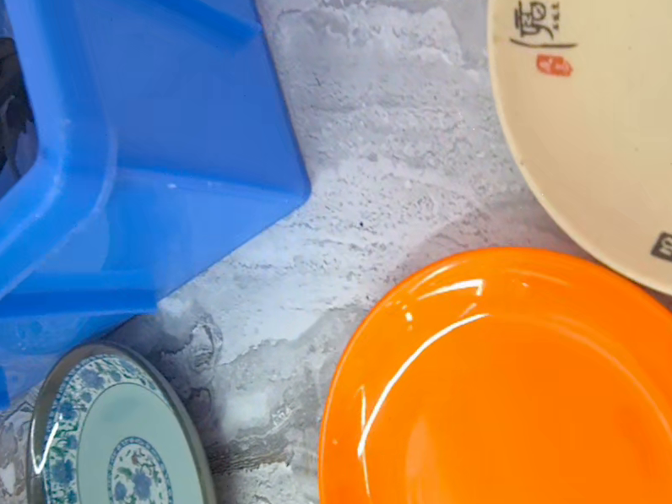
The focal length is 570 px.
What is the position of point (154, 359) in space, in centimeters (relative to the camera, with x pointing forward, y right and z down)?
(30.9, -8.6, 5.2)

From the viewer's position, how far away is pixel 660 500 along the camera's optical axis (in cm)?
14.1

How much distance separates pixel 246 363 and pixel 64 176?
0.125 meters

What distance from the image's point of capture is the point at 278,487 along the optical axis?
252 mm

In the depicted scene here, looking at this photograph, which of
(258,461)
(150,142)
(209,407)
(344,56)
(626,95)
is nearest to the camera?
(626,95)

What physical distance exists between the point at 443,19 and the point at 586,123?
0.066 m

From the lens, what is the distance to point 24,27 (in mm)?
170

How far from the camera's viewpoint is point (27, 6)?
0.170 metres

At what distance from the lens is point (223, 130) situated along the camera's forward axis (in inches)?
8.44

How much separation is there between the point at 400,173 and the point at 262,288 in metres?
0.083

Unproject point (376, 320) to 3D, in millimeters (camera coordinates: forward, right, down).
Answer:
(196, 15, 22)

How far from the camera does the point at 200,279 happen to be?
0.940 feet

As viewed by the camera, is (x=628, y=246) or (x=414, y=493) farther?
(x=414, y=493)

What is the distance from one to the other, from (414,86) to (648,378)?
0.411 ft

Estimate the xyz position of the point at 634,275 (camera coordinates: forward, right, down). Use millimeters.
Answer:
(139, 80, 5)

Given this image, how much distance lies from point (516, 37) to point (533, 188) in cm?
4.4

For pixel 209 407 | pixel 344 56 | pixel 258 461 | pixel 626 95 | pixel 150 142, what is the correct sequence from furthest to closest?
pixel 209 407, pixel 258 461, pixel 344 56, pixel 150 142, pixel 626 95

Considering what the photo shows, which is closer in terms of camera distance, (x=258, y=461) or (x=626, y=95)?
(x=626, y=95)

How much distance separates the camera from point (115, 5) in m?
0.196

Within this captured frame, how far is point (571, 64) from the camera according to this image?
0.555 feet

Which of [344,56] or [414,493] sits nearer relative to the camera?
[414,493]

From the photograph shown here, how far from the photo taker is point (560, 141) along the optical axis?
0.166 m

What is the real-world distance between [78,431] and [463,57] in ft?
0.912
